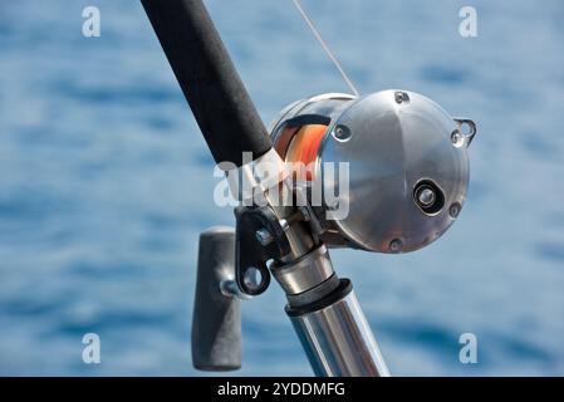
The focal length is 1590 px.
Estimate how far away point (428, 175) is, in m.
0.846
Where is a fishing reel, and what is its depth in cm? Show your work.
Location: (333, 206)
Edges: (207, 367), (431, 101)
Apparent span = √((431 − 207)² + (367 − 101)²) = 348 px
Real span ≈ 18.7 cm
Depth = focal length × real span ÷ apparent span = 1590 × 18.7 ÷ 348 = 85.4 cm
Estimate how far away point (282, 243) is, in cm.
85.3
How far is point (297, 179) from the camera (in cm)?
87.1
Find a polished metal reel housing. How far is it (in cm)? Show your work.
Location: (378, 166)
Edges: (273, 123), (464, 201)
Apparent span = √((464 − 273)² + (201 − 123)²) = 206 px
Real span ≈ 11.0 cm
Depth = focal length × real span ÷ apparent span = 1590 × 11.0 ÷ 206 = 84.9 cm
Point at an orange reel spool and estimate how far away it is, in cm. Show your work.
Location: (303, 151)
Edges: (294, 177), (312, 124)
Apparent span = √((312 − 294)² + (177 − 124)²) = 56 px
Real span ≈ 3.1 cm
Depth = focal length × real span ÷ apparent span = 1590 × 3.1 ÷ 56 = 88.0 cm
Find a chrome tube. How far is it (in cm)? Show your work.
Location: (338, 337)
Edges: (313, 305), (371, 376)
Apparent span = √((371 − 313)² + (376 − 305)²) = 92 px
Real span ≈ 4.9 cm
Depth = focal length × real span ÷ apparent span = 1590 × 4.9 ÷ 92 = 84.7 cm
